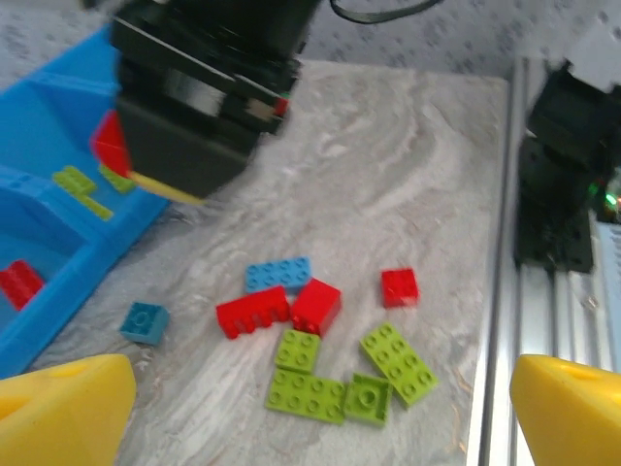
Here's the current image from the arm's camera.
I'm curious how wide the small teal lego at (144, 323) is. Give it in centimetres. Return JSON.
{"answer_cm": 3.9}
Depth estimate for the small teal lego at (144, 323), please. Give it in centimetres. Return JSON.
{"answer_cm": 34.5}
